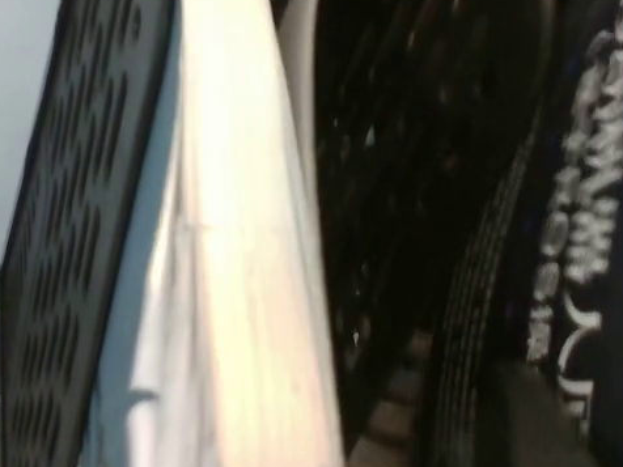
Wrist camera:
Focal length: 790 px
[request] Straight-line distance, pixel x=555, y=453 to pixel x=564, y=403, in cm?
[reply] 1.4
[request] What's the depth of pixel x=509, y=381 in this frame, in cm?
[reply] 10.4
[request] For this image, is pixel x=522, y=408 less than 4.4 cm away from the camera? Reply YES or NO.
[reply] NO
